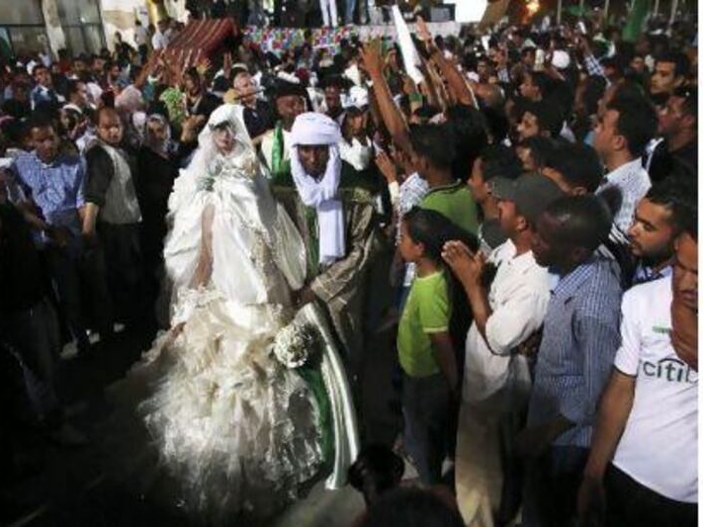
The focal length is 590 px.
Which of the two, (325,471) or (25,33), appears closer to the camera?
(25,33)

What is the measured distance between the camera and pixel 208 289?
184cm

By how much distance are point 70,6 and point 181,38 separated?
1.94 feet

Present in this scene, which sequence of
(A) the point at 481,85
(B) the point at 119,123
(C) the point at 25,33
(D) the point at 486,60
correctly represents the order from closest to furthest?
(C) the point at 25,33 < (B) the point at 119,123 < (A) the point at 481,85 < (D) the point at 486,60

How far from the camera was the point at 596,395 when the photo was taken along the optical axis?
1.32 metres

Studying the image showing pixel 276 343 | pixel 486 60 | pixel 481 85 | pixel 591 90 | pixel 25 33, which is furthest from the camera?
pixel 486 60

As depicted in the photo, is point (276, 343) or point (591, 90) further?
point (591, 90)

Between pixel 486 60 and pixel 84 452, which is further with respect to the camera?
pixel 486 60

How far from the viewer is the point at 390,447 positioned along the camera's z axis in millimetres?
2061

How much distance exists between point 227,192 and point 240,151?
0.15 metres

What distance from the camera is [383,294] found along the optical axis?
2526 millimetres

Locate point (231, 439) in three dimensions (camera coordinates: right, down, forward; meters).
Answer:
(-0.37, 0.54, 1.80)

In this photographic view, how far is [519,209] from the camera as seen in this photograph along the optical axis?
56.4 inches

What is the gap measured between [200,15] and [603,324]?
5.31ft

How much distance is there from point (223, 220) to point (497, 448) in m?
1.04

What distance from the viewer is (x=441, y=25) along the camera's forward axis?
322cm

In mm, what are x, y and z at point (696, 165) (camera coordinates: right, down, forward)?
(763, -217, 1316)

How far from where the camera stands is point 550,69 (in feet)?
13.0

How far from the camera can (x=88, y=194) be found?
185 centimetres

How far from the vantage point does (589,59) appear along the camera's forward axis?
3.60 meters

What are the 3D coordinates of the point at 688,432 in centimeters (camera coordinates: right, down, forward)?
(69, 35, 122)

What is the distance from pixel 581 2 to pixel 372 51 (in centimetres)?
82

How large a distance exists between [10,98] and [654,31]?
2308mm
